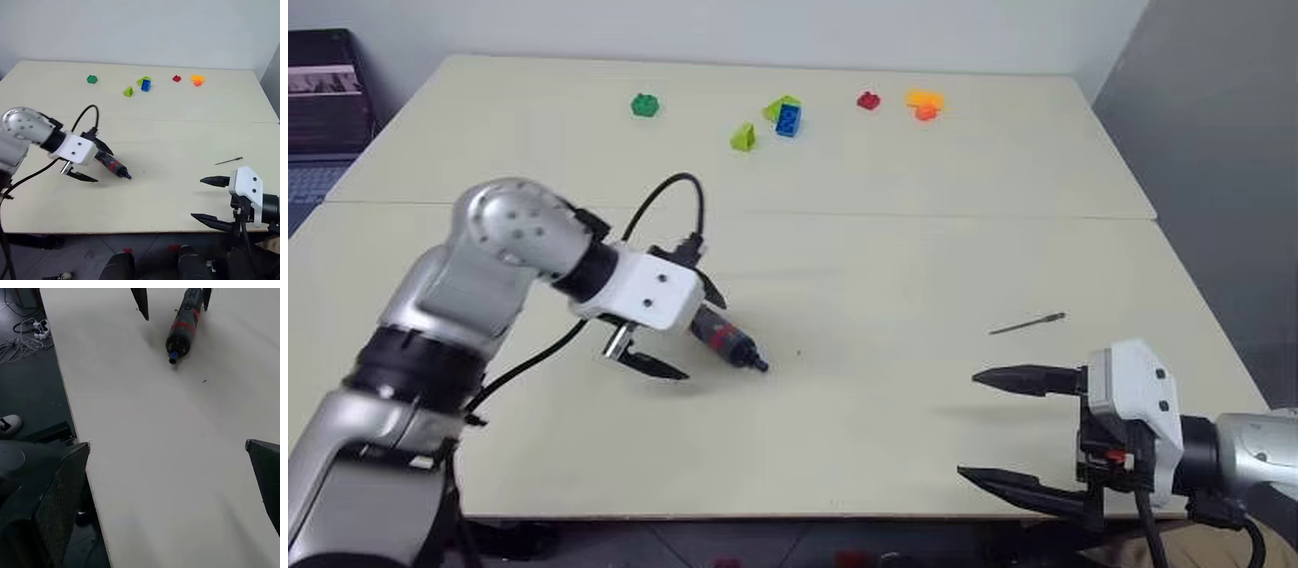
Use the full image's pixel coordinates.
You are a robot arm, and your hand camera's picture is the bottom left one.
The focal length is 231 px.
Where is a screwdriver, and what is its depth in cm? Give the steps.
Pixel: (184, 324)
Opposite edges: (174, 319), (196, 328)
Span in the image = √((196 − 174)² + (328 − 319)²) = 24 px
True span ≈ 3.2 cm
Distance = focal length × true span ÷ span in the image = 231 × 3.2 ÷ 24 = 30.8 cm
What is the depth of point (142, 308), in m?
0.284
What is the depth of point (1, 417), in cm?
113.4
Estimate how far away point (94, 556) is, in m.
0.811
